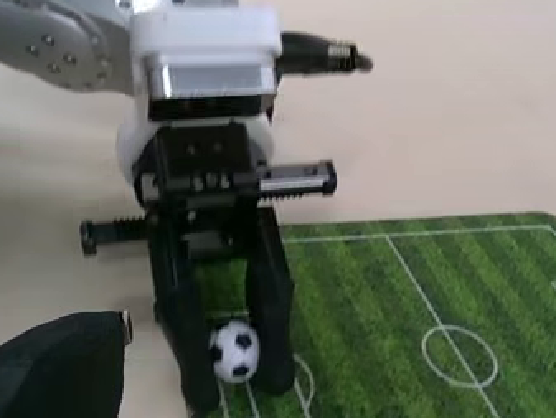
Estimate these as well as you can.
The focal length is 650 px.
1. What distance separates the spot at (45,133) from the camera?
38.5cm
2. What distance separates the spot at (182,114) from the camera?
23.6cm
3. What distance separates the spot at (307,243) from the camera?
32.4cm
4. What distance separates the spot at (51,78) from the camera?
31.8cm
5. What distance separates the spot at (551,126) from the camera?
48.4cm
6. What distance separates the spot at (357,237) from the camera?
33.4cm
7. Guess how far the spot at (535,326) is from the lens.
29.2cm
